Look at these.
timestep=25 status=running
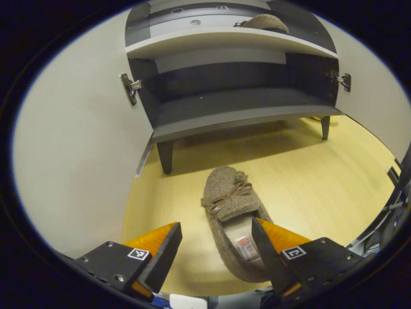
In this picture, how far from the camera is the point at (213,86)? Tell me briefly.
Somewhere near 41.1 cm.
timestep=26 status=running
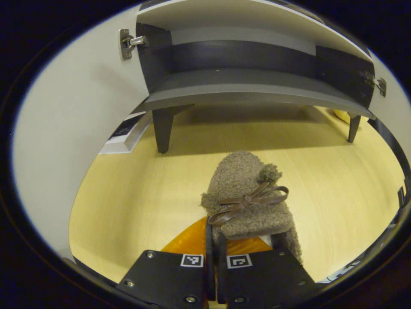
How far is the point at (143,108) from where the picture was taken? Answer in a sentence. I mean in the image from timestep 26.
The point at (143,108) sits about 15.0 cm away.
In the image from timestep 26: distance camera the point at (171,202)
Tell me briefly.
Looks like 19.0 cm.
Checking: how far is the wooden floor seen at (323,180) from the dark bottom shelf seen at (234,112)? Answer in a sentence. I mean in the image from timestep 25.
They're about 25.5 cm apart.
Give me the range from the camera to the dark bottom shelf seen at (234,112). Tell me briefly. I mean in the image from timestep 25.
Roughly 24.1 cm from the viewpoint.
